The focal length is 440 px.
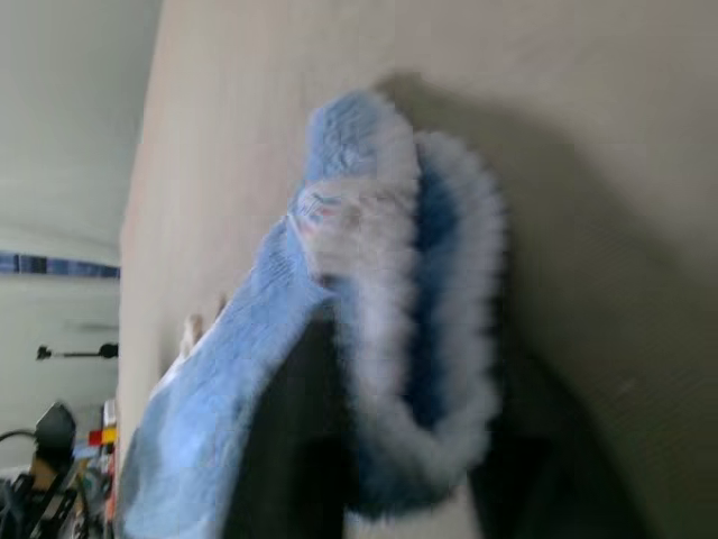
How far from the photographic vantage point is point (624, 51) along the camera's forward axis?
0.223ft

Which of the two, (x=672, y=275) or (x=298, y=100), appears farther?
(x=298, y=100)

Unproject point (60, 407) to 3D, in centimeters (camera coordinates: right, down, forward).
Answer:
(-28.4, 13.3, 42.0)

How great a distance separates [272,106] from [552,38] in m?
0.145

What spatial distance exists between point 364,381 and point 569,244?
4.1 centimetres

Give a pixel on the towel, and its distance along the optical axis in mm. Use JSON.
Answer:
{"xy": [383, 281], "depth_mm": 74}

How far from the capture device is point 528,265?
7.7cm

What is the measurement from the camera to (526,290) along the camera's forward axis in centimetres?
7.6

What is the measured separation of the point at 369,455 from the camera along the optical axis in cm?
6.2

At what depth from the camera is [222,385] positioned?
16.6 centimetres

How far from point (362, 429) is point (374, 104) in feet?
0.266

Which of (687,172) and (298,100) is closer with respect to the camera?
(687,172)

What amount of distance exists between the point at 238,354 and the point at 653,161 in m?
0.136

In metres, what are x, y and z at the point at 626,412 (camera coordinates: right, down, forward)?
(0.041, 0.022, 0.066)

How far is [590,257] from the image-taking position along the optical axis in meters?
0.071

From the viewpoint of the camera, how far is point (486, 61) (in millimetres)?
91

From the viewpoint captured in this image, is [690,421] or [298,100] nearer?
[690,421]

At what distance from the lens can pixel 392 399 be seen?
6.4 centimetres
